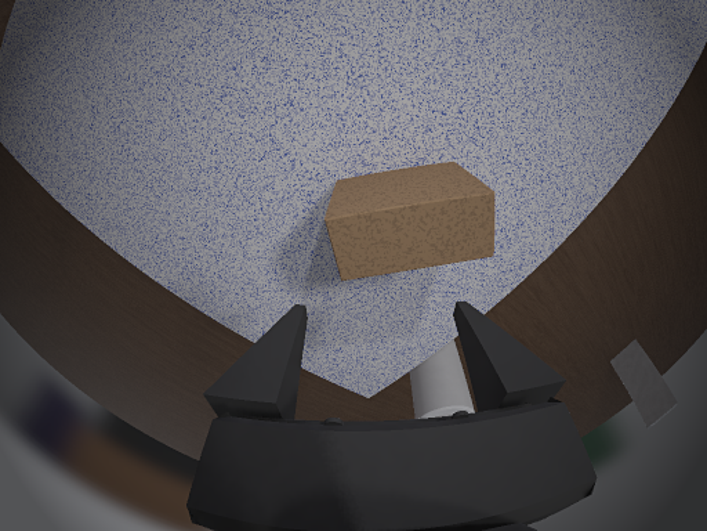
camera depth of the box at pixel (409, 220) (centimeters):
14.7
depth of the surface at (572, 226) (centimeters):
22.4
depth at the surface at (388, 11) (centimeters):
14.6
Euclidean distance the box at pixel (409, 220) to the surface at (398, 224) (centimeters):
0.6
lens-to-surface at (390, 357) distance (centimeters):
31.9
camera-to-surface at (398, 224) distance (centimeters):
14.9
